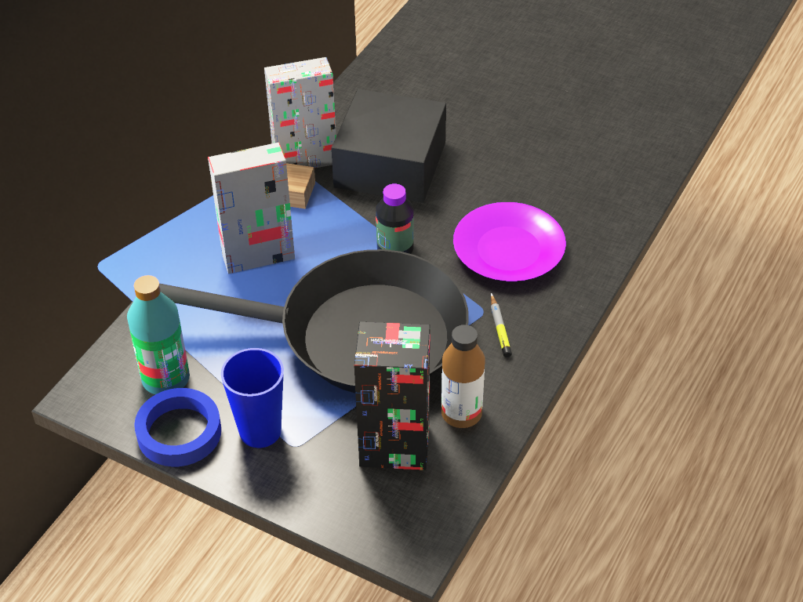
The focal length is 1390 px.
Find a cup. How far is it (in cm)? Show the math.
Position in the image: (259, 407)
Endpoints: (252, 348), (252, 447)
Span in the image = 447 - 348 = 99 px
Actual span ≈ 12.5 cm
Distance = focal length * actual span / span in the image = 1390 * 12.5 / 99 = 175.5 cm
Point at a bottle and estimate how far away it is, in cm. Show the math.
Position in the image: (157, 338)
Endpoints: (131, 338), (180, 328)
Span in the image = sqrt((180 - 131)^2 + (338 - 328)^2) = 50 px
Actual span ≈ 6.0 cm
Distance = focal length * actual span / span in the image = 1390 * 6.0 / 50 = 166.8 cm
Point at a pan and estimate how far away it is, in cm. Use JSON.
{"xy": [350, 300], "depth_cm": 186.5}
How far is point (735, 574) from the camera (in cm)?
249.2
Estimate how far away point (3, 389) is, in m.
2.283
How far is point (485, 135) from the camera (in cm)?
210.2
